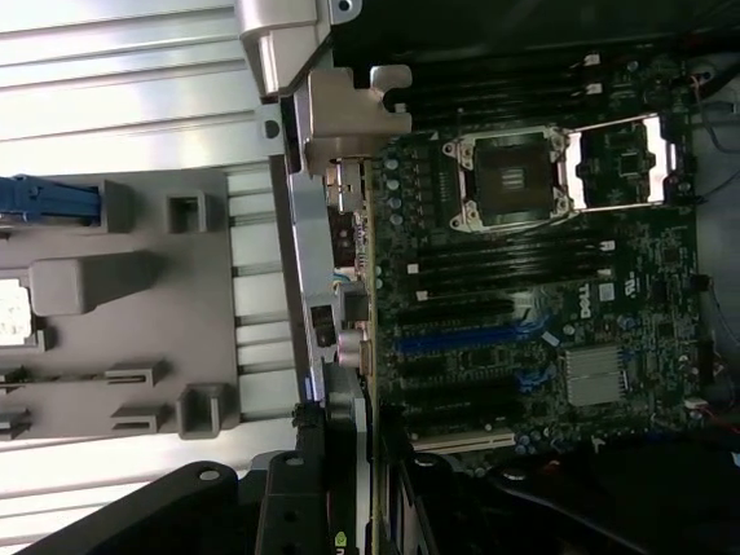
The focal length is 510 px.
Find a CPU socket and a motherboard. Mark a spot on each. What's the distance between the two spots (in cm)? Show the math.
CPU socket: at (511, 170), depth ≈ 38.1 cm
Motherboard: at (531, 223), depth ≈ 38.5 cm
Offset in the image plane ≈ 4.3 cm
Depth offset = 38.5 - 38.1 = 0.4 cm
Straight-line distance = sqrt(offset in the image plane^2 + depth offset^2) = sqrt(4.3^2 + 0.4^2) = 4.3 cm
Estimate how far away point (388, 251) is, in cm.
38.5
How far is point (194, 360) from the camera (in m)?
0.402
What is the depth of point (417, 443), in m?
0.389
